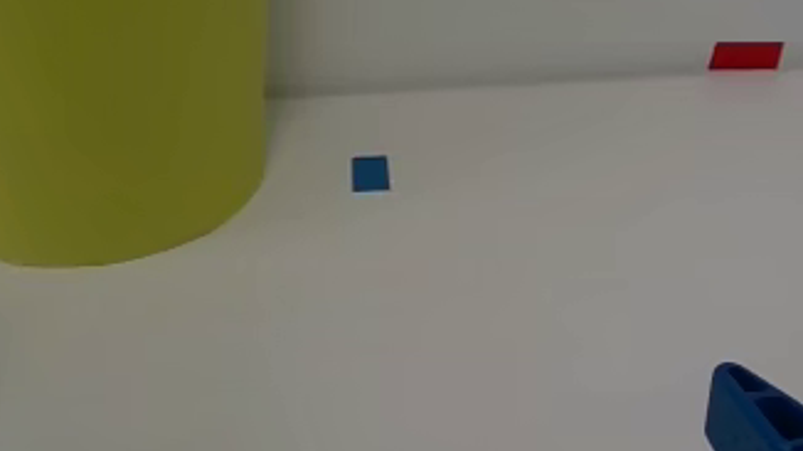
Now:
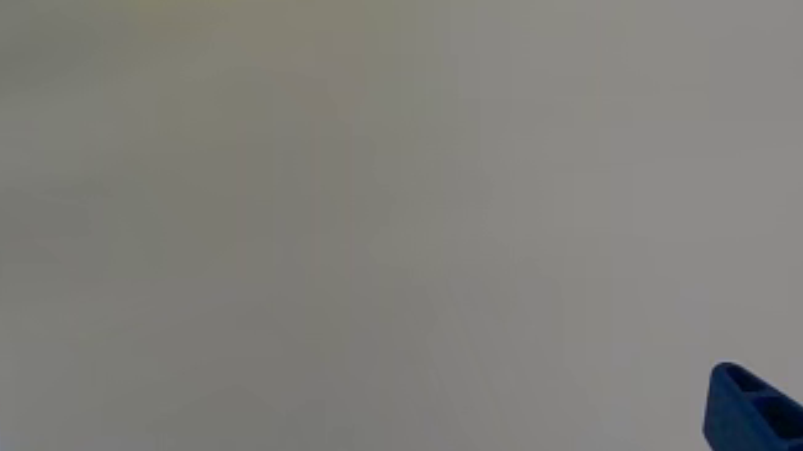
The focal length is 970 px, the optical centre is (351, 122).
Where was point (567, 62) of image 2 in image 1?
[449, 415]
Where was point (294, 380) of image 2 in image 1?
out of view
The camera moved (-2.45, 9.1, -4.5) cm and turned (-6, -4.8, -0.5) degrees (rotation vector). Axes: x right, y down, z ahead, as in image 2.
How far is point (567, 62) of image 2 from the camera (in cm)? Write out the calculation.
In image 1: (449, 415)
Lens distortion: small
With the camera's turn undone = (449, 415) rotated by (6, 4.8, 0.5) degrees = (526, 311)
Disparity in y = 311 - 62 = 249 px
Pixels from centre = 311 - 122 = 189 px
Depth = (focal length · move down - pixels from centre · move ahead) / disparity = (970 · 9.1 - 189 · (-4.5)) / 249 = (8827 - (-850.5)) / 249 = 9677.5 / 249 = 38.9 cm
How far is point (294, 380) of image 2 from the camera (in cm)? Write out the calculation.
In image 1: out of view, so can't triangulate
Depth by eye ≈ 24.9 cm
